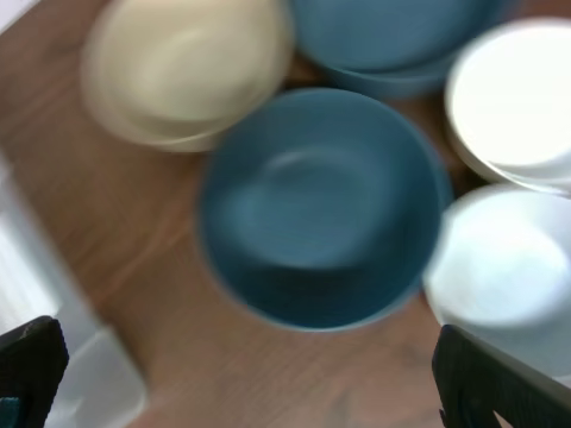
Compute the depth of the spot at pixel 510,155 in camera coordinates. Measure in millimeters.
It's roughly 315 mm from the lens.
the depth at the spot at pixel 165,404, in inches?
It's about 12.0 in away.
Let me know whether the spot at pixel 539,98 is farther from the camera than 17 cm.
yes
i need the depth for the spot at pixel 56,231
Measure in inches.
Around 13.8 in.
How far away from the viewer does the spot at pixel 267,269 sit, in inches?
The depth is 12.5 in.
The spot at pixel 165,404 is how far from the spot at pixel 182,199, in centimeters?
17.3 cm or so.
